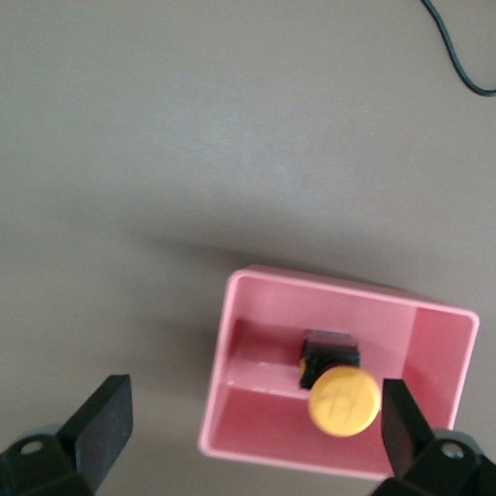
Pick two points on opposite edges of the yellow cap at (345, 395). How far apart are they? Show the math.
Real size ≈ 3.8 cm
Edge pixels: (345, 366), (345, 436)
Apparent size = 436 - 366 = 70 px
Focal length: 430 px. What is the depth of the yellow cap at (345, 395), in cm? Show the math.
Distance = focal length * real size / apparent size = 430 * 3.8 / 70 = 23.3 cm
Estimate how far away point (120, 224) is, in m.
0.294
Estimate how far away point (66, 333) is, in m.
0.299
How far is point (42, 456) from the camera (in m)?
0.102
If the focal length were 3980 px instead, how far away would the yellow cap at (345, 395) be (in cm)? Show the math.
Distance = focal length * real size / apparent size = 3980 * 3.8 / 70 = 216.1 cm
